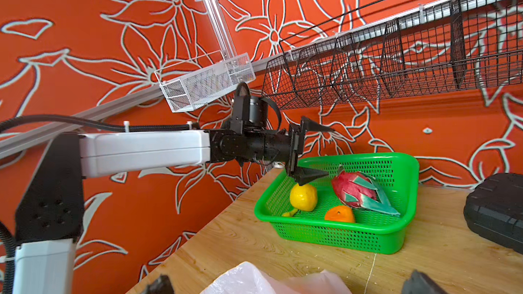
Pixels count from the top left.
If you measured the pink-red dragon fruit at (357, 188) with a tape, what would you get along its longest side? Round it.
15 centimetres
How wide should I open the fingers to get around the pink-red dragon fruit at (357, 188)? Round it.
7 centimetres
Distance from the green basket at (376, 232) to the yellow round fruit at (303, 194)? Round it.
24 centimetres
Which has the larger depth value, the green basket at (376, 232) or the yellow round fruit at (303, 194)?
the yellow round fruit
